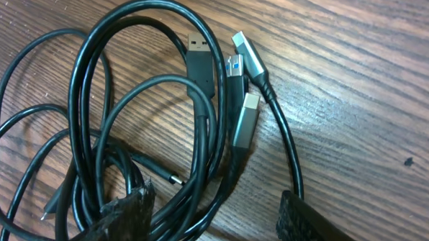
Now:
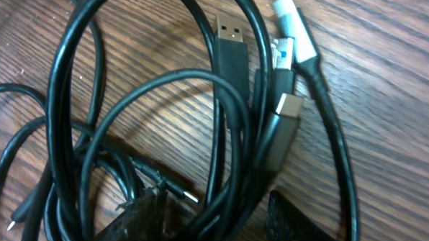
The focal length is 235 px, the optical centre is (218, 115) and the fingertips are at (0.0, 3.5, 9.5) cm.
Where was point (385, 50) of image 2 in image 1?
[315, 66]
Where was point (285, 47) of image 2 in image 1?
[237, 60]
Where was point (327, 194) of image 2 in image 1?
[280, 174]
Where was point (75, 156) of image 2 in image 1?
[92, 156]
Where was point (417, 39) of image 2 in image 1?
[336, 57]
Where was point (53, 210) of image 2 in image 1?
[79, 198]
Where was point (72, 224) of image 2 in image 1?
[93, 210]
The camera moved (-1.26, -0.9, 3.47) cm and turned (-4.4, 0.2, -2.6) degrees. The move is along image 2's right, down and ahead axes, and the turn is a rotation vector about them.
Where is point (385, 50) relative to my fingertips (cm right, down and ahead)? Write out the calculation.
Match in image 1: (315, 66)
Lens distortion: small
Without the rotation = (315, 66) rotated by (4.4, -0.2, 2.6) degrees = (318, 51)
Shift in x = 318 - 385 = -67 px
Pixels from centre = 318 - 218 = 100 px
Depth = (focal length × move right - pixels from centre × move ahead) / shift = (235 × (-1.26) - 100 × 3.47) / (-67) = (-296.1 - 347) / (-67) = -643.1 / (-67) = 9.6 cm
Right of the camera = (x - centre x) × depth / focal length = (385 - 218) × 9.6 / 235 = 6.8 cm
Down from the camera = (y - centre y) × depth / focal length = (50 - 115) × 9.6 / 235 = -2.7 cm
From the fingertips = (right, down, depth) - fingertips = (6.8, -2.7, 9.6) - (0.0, 3.5, 9.5) = (6.8, -6.2, 0.1) cm
Would the fingertips close on that exact spot? no
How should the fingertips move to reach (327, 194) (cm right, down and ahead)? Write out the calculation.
Match in image 1: (280, 174)
Lens distortion: small
Without the rotation = (280, 174) rotated by (4.4, -0.2, 2.6) degrees = (276, 158)
Shift in x = 276 - 327 = -51 px
Pixels from centre = 276 - 218 = 58 px
Depth = (focal length × move right - pixels from centre × move ahead) / shift = (235 × (-1.26) - 58 × 3.47) / (-51) = (-296.1 - 201.26) / (-51) = -497.36 / (-51) = 9.8 cm
Right of the camera = (x - centre x) × depth / focal length = (327 - 218) × 9.8 / 235 = 4.5 cm
Down from the camera = (y - centre y) × depth / focal length = (194 - 115) × 9.8 / 235 = 3.3 cm
From the fingertips = (right, down, depth) - fingertips = (4.5, 3.3, 9.8) - (0.0, 3.5, 9.5) = (4.5, -0.2, 0.3) cm
Would the fingertips close on that exact spot? maybe
